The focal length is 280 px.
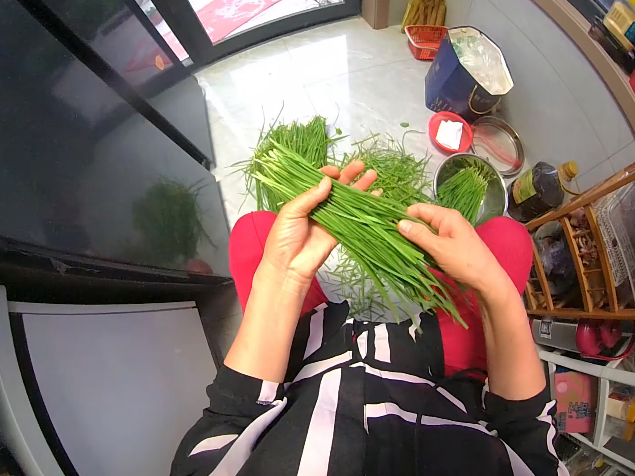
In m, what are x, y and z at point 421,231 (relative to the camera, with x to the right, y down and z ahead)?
(0.111, -0.006, 0.279)

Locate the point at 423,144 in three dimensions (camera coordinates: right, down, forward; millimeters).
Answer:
(399, -350, 936)

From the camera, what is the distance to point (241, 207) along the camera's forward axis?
0.951 metres

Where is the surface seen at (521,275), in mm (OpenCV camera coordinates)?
(334, 66, 358)

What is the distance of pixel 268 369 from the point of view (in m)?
0.292

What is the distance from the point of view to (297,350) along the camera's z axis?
423 millimetres

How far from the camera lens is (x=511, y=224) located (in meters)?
0.391

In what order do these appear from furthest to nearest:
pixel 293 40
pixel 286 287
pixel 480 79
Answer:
pixel 293 40 → pixel 480 79 → pixel 286 287

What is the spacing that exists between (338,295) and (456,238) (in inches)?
25.14

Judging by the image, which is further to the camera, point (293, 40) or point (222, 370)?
point (293, 40)

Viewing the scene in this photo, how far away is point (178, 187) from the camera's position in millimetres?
974

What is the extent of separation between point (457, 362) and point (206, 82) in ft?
4.763

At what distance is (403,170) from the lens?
2.993 ft

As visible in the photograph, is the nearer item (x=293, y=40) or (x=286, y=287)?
(x=286, y=287)

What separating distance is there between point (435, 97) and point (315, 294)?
88.5 centimetres

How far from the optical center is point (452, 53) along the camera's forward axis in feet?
2.232

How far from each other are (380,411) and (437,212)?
0.747 feet

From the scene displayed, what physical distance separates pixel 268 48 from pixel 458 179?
43.61 inches

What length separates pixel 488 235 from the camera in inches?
15.78

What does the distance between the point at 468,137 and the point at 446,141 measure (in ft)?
0.311

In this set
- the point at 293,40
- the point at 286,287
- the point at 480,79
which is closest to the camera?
the point at 286,287

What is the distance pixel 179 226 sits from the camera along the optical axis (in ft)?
3.176
